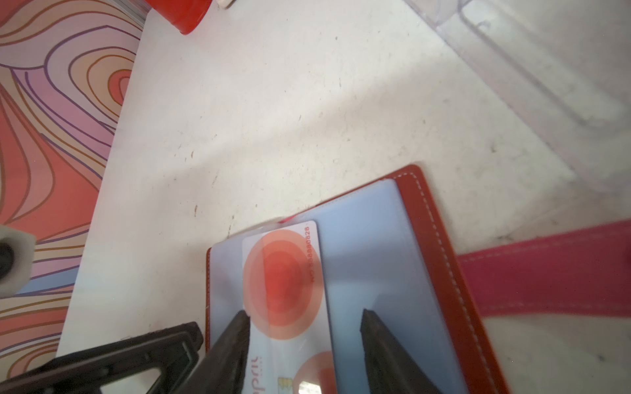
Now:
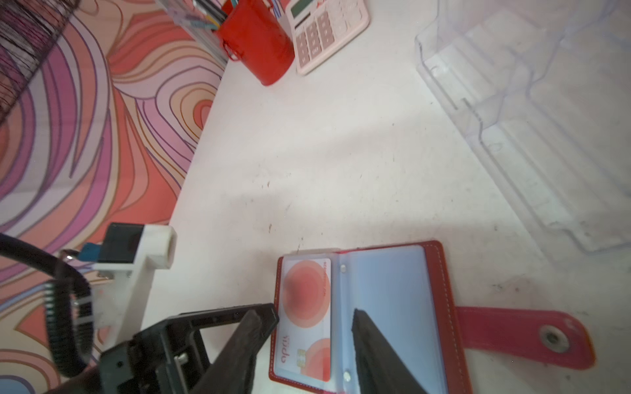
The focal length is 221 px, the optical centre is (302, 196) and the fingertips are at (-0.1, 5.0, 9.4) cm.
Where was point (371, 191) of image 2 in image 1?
[315, 134]
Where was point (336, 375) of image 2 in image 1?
out of view
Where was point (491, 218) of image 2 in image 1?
[484, 136]
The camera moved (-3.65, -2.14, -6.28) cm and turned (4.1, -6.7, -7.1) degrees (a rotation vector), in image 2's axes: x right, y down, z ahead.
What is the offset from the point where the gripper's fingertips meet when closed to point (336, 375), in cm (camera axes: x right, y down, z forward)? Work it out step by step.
In image 1: out of view, so can't triangulate
Depth by eye ≈ 16.6 cm
Right of the camera ≈ 2.6 cm
Down from the camera ≈ 12.6 cm
From the fingertips = (right, down, depth) - fingertips = (2.6, 12.6, 16.6) - (-0.1, 5.0, 9.4) = (2.7, 7.6, 7.2) cm
Would closing now pinch that exact spot? no
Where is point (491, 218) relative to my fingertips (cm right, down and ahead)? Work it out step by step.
In image 1: (484, 136)
Lens distortion: small
Corrected for the turn = (484, 136) rotated by (-4.1, 6.7, 7.1) degrees = (535, 174)
Shift in x = 535 - 491 = 44 px
Pixels from centre = 535 - 302 = 233 px
Depth = (focal length · move right - pixels from centre · move ahead) / shift = (221 · (-3.65) - 233 · (-6.28)) / 44 = (-806.65 - (-1463.24)) / 44 = 656.59 / 44 = 14.9 cm
Right of the camera = (x - centre x) · depth / focal length = (491 - 302) · 14.9 / 221 = 12.7 cm
Down from the camera = (y - centre y) · depth / focal length = (218 - 196) · 14.9 / 221 = 1.5 cm
From the fingertips = (right, down, depth) - fingertips = (12.7, 1.5, 14.9) - (-0.1, 5.0, 9.4) = (12.8, -3.5, 5.5) cm
Would closing now pinch that exact spot? no
